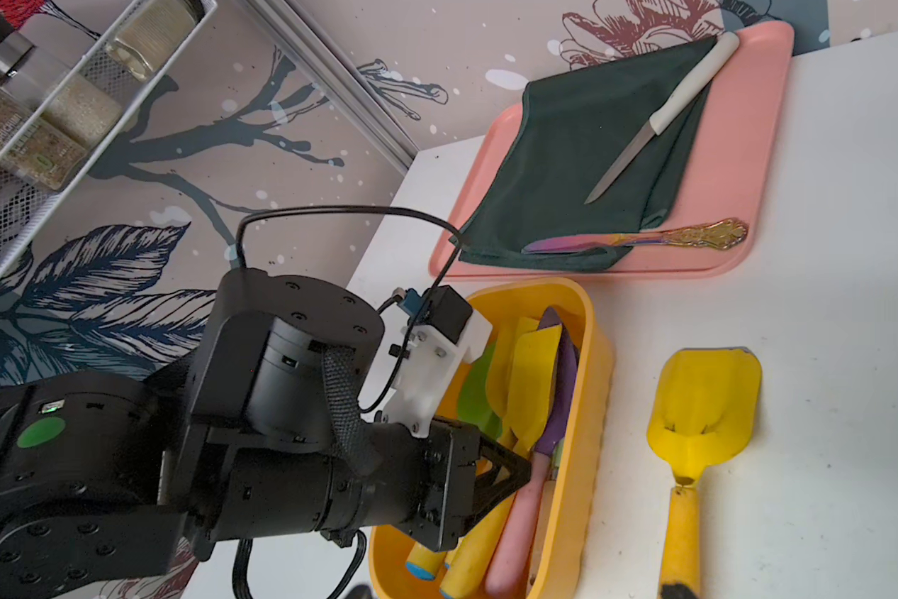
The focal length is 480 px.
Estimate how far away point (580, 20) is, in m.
0.53
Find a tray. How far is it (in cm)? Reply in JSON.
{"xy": [731, 151], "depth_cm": 42.2}
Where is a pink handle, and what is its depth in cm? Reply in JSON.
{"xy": [504, 580], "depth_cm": 32.7}
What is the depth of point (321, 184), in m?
0.75
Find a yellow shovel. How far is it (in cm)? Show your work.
Pixel: (712, 379)
Endpoints: (662, 584), (719, 349)
Size in the image = sqrt((719 - 662)^2 + (584 - 349)^2) = 242 px
True size: about 15.0 cm
Distance from the camera = focal length * true size / size in the image = 480 * 15.0 / 242 = 29.8 cm
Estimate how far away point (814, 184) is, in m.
0.37
